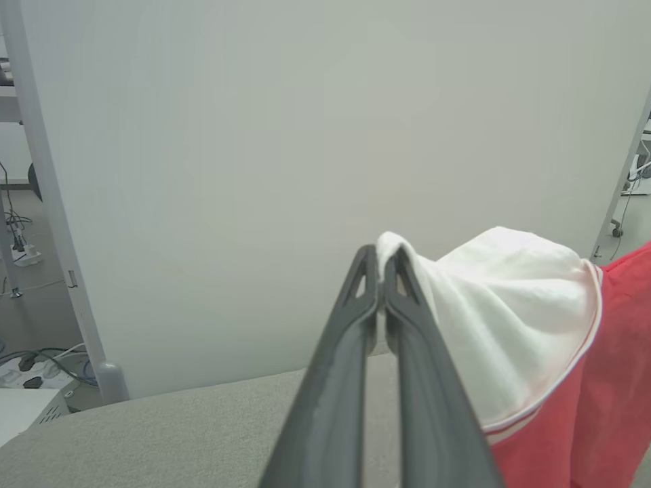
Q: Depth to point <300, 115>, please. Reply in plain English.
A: About 22.4 in from the camera.
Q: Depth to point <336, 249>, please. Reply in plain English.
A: About 27.2 in from the camera.
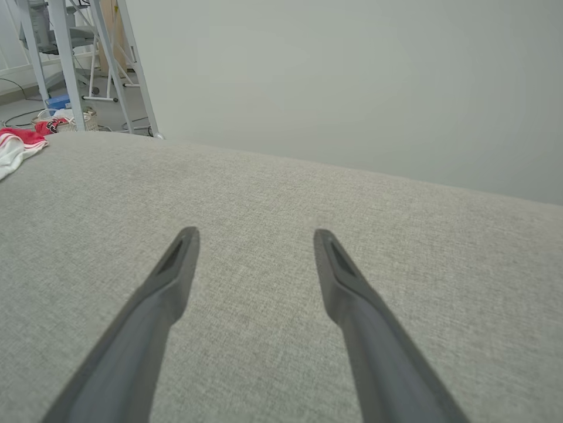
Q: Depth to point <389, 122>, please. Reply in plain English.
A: About 19.3 in from the camera.
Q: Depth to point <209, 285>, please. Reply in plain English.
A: About 6.8 in from the camera.
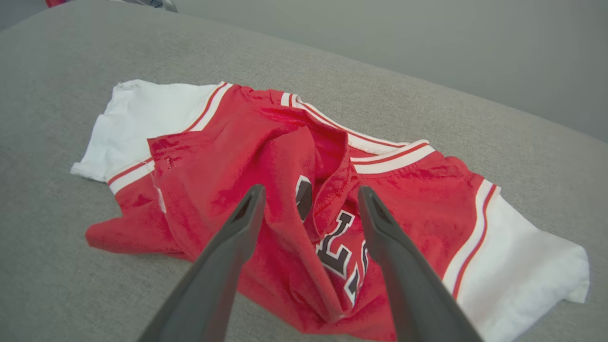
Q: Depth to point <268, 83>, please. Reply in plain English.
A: About 11.3 in from the camera.
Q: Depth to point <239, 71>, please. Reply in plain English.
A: About 11.7 in from the camera.
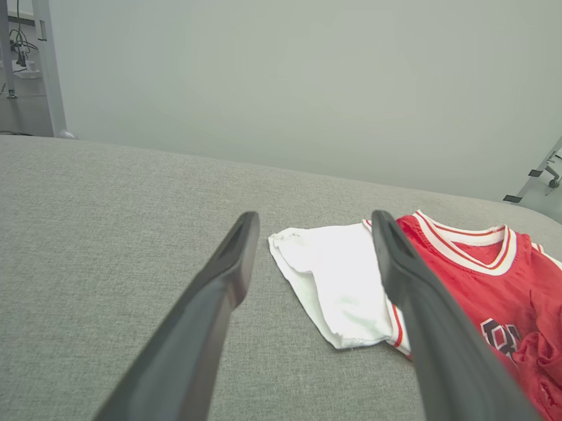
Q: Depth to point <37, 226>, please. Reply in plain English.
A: About 9.9 in from the camera.
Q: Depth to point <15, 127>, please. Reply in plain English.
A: About 42.1 in from the camera.
